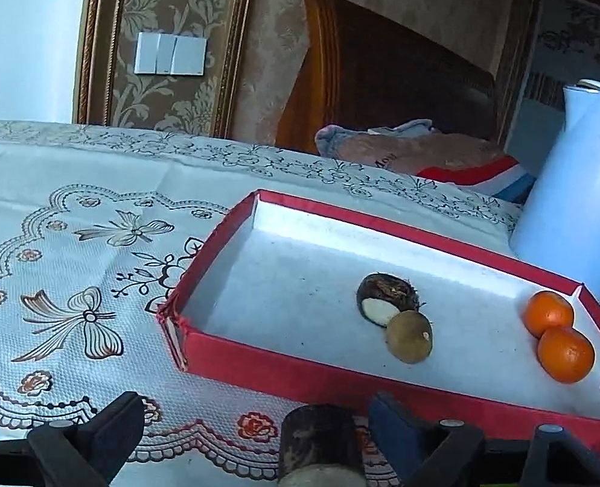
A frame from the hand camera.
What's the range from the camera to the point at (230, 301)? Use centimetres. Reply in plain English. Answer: The point at (230, 301) has a depth from the camera of 27.3 cm.
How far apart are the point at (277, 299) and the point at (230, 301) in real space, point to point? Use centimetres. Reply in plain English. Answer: A straight line from the point at (277, 299) to the point at (230, 301) would be 3.1 cm long.
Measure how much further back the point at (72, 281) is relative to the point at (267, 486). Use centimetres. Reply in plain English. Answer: The depth of the point at (72, 281) exceeds that of the point at (267, 486) by 9.2 cm.
